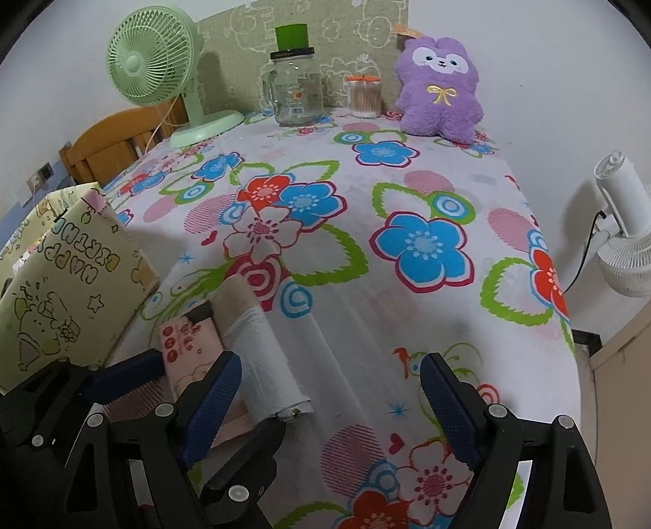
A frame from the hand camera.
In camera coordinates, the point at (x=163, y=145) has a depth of 483 mm.
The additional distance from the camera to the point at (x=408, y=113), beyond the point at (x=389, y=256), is 157 mm.
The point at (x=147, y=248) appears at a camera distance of 221 mm.
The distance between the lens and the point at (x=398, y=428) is 107 mm.
